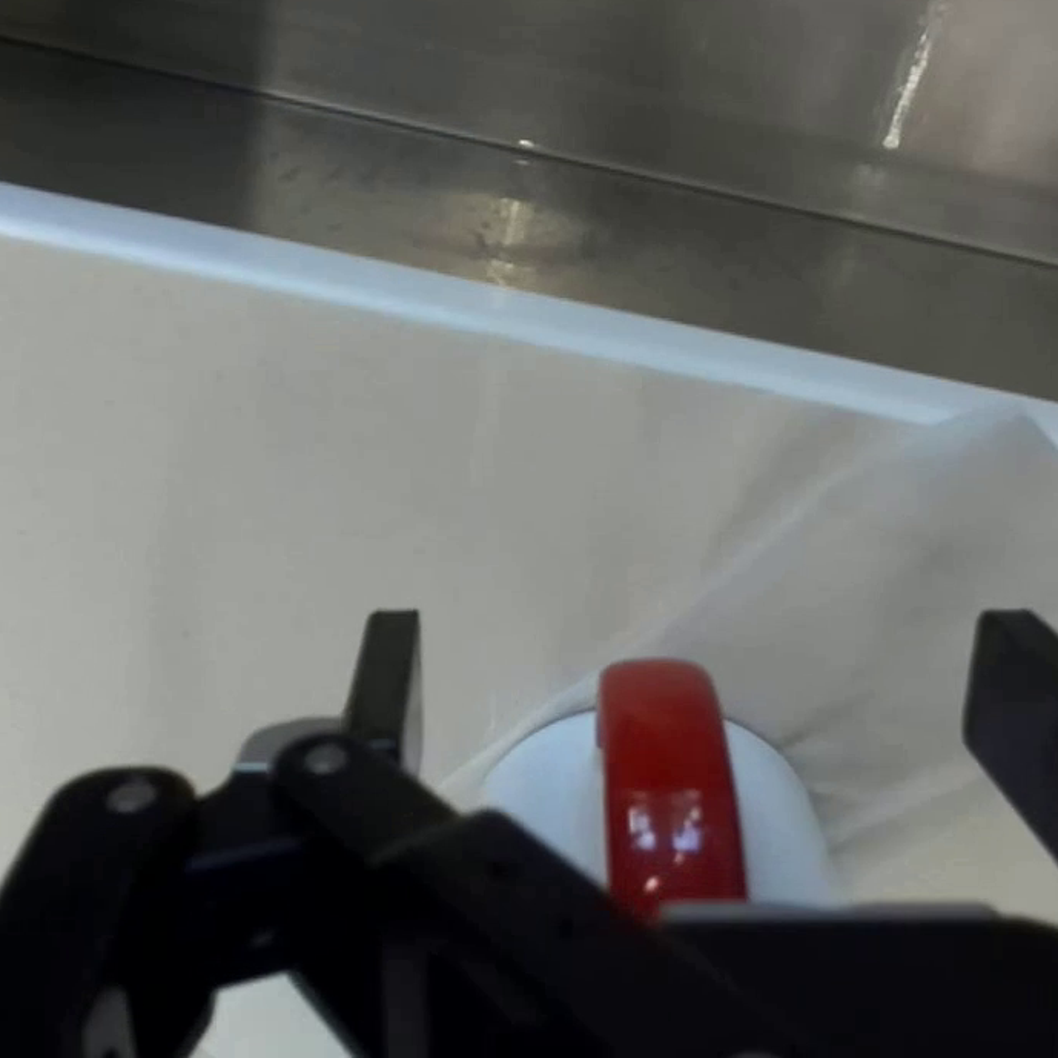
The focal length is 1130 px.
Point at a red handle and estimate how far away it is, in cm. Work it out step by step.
Pixel: (661, 730)
Opposite edges: (605, 793), (732, 779)
Span in the image = √((732 - 605)² + (793 - 779)²) = 128 px
True span ≈ 1.7 cm
Distance = focal length × true span / span in the image = 1130 × 1.7 / 128 = 15.0 cm
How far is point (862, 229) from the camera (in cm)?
34.4
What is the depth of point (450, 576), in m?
0.21
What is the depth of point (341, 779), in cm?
11.5
